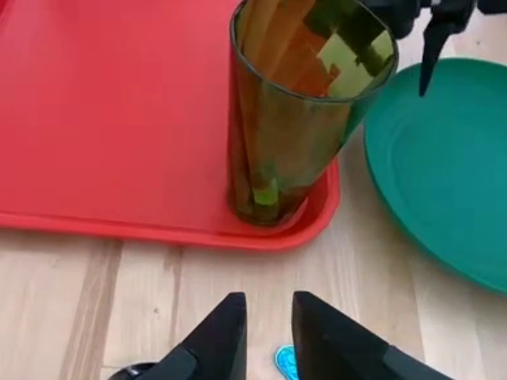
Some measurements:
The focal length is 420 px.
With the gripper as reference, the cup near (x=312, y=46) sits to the right.
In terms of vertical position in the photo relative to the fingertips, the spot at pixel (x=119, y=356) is further down.
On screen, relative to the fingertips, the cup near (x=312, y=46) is higher.
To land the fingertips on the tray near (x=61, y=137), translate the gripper 15.3 centimetres to the left, 0.9 centimetres up and 27.3 centimetres forward.
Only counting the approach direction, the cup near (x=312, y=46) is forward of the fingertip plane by 18.4 centimetres.
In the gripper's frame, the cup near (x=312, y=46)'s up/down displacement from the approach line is 7.4 centimetres up.
